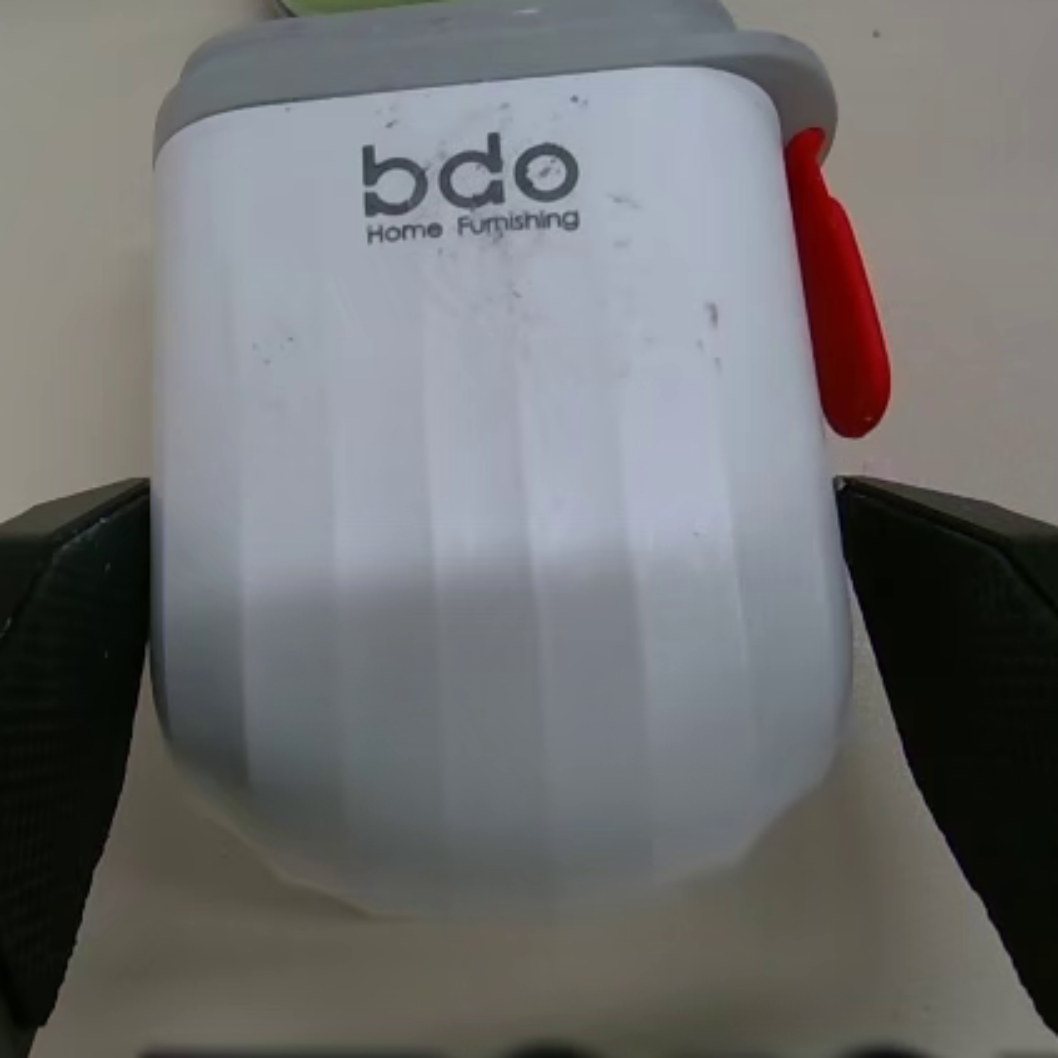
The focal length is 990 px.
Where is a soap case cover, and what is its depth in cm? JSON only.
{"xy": [501, 511], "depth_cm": 7.8}
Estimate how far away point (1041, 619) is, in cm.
6.7
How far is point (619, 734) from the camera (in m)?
0.074
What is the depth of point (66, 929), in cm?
7.2
